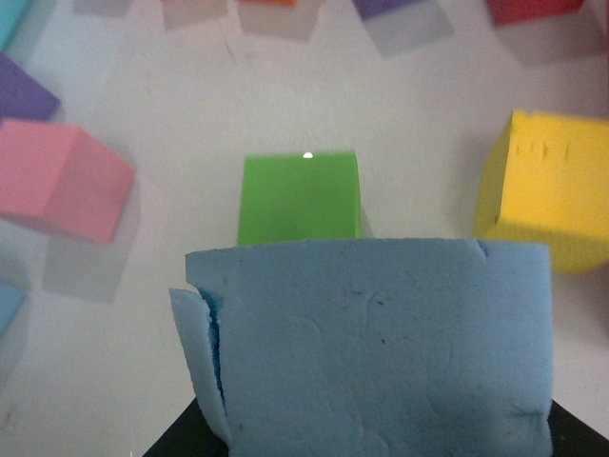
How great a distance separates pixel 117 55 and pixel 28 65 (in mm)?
94

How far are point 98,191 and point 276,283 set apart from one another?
0.795 feet

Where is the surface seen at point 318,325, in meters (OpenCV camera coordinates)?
(0.002, 0.015, 0.061)

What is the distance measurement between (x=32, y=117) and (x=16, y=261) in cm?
12.1

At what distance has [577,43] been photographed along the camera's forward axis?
27.2cm

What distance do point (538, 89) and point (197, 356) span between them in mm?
297

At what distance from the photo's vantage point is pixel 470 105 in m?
0.270

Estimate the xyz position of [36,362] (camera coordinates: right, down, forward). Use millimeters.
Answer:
(-187, 90, 261)

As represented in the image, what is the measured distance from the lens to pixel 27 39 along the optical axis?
368mm

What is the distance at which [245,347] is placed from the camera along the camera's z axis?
0.063 m

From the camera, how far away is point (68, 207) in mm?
237

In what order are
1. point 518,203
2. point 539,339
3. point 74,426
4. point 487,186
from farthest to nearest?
point 74,426 → point 487,186 → point 518,203 → point 539,339

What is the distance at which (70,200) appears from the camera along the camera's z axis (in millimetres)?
238

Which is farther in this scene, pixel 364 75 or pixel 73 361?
pixel 364 75

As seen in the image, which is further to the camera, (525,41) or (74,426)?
(525,41)

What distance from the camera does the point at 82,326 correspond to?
264 millimetres

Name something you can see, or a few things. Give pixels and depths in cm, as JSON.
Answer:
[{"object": "green cube", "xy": [300, 200], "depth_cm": 19.7}, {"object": "yellow cube", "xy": [547, 189], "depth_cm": 17.7}]

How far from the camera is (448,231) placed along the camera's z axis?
24.3 cm
